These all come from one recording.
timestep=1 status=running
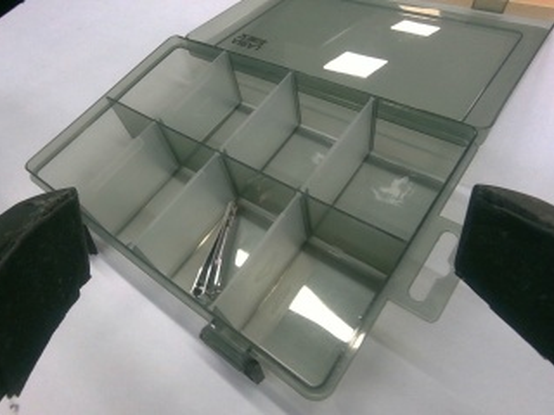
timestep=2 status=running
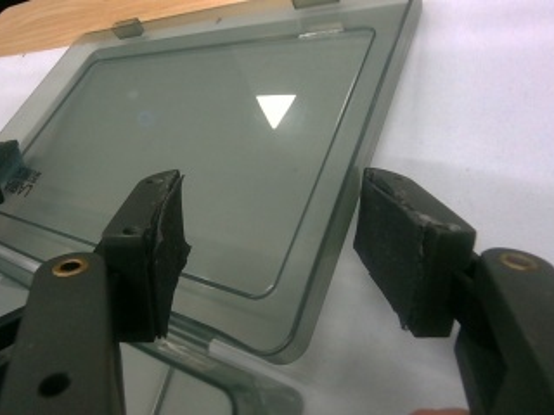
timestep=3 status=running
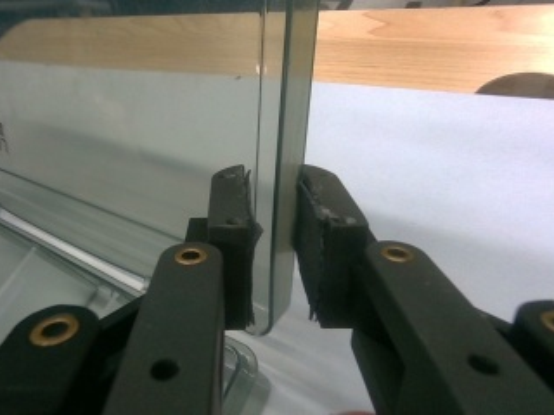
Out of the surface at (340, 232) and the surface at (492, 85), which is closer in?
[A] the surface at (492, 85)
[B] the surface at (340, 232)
B
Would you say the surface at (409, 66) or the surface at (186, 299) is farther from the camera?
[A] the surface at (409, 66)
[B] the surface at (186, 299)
A
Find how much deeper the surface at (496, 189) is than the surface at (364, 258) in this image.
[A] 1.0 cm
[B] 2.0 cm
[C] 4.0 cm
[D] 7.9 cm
D
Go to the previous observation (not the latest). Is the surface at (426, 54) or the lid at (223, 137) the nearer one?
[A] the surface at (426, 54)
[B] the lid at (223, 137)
A
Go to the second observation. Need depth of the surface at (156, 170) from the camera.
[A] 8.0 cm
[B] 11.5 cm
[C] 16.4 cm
C
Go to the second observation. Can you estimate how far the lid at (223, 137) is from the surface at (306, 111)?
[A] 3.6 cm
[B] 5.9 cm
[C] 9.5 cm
A
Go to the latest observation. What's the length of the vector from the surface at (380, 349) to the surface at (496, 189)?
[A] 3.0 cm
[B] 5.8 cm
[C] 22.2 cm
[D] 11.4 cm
D
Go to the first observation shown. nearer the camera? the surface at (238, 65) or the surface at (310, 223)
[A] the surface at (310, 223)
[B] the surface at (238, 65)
A
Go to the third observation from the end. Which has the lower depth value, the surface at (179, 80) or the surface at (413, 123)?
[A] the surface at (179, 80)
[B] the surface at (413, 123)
B
